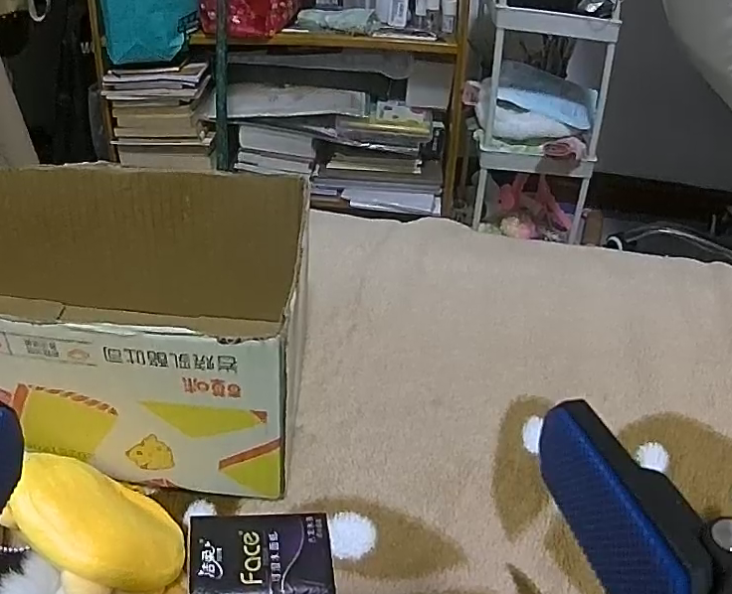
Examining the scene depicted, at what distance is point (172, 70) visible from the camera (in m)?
1.00

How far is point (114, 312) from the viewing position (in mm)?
391

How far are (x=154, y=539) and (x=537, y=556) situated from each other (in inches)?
7.15

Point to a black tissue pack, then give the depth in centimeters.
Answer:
(260, 562), 24.8 centimeters

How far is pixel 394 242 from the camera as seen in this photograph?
494mm

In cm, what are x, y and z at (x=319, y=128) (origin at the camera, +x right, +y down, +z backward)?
(-8.2, -31.0, -110.0)

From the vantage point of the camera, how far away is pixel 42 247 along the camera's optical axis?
14.22 inches

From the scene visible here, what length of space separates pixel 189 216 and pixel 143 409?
13.9 cm

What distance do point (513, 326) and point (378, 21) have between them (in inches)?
30.20

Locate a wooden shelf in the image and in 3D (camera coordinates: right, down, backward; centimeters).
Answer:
[351,43], at (-1.7, -43.1, -98.6)

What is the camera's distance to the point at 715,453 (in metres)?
0.33

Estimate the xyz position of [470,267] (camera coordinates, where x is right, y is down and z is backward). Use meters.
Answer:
(0.082, -0.022, -0.474)

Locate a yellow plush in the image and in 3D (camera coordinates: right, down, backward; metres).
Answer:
(95,522), at (-0.103, 0.093, -0.215)

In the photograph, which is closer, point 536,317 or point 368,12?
point 536,317

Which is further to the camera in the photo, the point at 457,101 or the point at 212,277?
the point at 457,101

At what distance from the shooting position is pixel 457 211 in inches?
45.98

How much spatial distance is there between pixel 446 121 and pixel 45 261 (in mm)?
877

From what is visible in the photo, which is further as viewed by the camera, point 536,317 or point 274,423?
point 536,317

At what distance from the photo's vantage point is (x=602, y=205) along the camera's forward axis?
1381 millimetres

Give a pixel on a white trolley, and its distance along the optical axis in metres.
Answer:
[542,94], 0.955 metres

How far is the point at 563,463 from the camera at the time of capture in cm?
10.1
